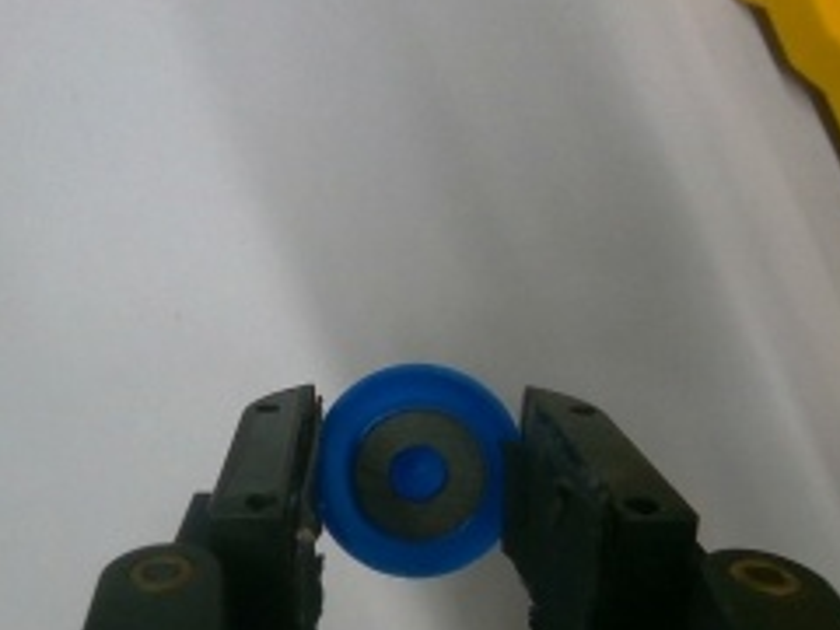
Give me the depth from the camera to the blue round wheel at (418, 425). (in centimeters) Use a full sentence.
The distance from the camera to the blue round wheel at (418, 425) is 8.5 centimeters.
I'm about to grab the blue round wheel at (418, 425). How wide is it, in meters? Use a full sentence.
The real-world width of the blue round wheel at (418, 425) is close to 0.021 meters.
